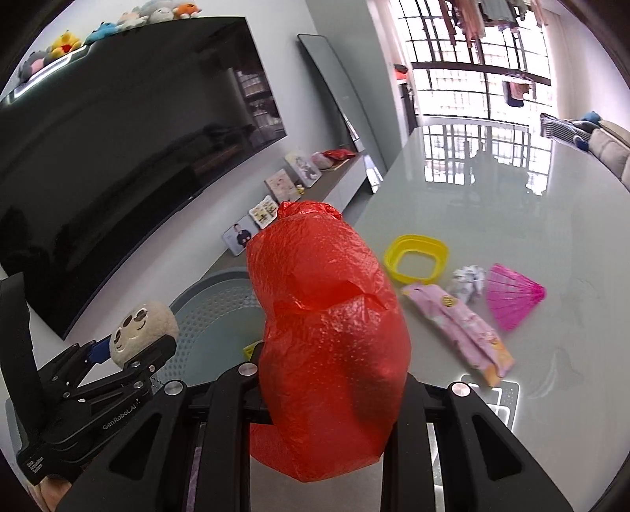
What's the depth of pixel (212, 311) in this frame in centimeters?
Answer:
46.3
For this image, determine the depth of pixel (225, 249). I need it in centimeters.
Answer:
114.5
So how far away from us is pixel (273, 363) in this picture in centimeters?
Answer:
6.5
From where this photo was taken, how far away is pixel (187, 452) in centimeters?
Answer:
5.0
